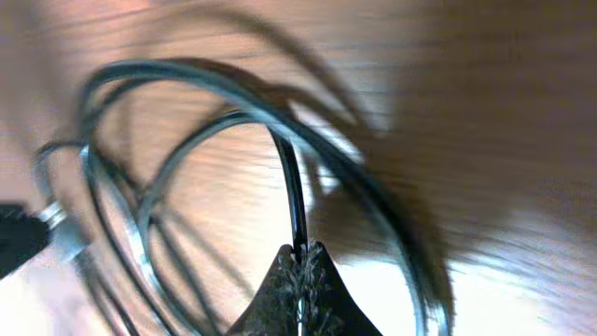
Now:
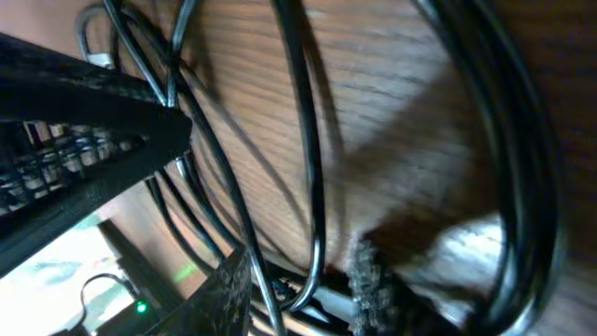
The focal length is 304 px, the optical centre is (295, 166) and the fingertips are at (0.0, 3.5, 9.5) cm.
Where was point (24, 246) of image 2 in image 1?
out of view
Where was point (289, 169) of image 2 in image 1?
[250, 271]
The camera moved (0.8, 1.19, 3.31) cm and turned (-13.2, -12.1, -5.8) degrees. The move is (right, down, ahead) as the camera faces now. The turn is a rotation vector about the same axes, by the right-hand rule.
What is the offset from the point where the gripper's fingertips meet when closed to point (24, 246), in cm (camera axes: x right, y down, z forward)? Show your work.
In image 1: out of view, so can't triangulate
Estimated depth ≈ 8.3 cm
Right of the camera = (x − centre x) × depth / focal length = (24 − 295) × 8.3 / 304 = -7.4 cm
Down from the camera = (y − centre y) × depth / focal length = (246 − 166) × 8.3 / 304 = 2.2 cm
Offset = (right, down, depth) − fingertips = (-7.4, 2.2, 8.3) − (0.0, 3.5, 9.5) = (-7.4, -1.3, -1.2) cm
Would closing now pinch that exact spot? no
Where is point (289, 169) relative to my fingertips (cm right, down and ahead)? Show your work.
In image 1: (250, 271)
Lens distortion: small
Corrected for the turn = (250, 271) rotated by (13.2, 12.1, 5.8) degrees = (309, 195)
Shift in y = 195 − 169 = 26 px
Pixels from centre = 195 − 166 = 29 px
Depth = (focal length × move down − pixels from centre × move ahead) / shift = (304 × 1.19 − 29 × 3.31) / 26 = (361.76 − 95.99) / 26 = 265.77 / 26 = 10.2 cm
Right of the camera = (x − centre x) × depth / focal length = (289 − 295) × 10.2 / 304 = -0.2 cm
Down from the camera = (y − centre y) × depth / focal length = (169 − 166) × 10.2 / 304 = 0.1 cm
Offset = (right, down, depth) − fingertips = (-0.2, 0.1, 10.2) − (0.0, 3.5, 9.5) = (-0.2, -3.4, 0.7) cm
Would closing now pinch that exact spot? no
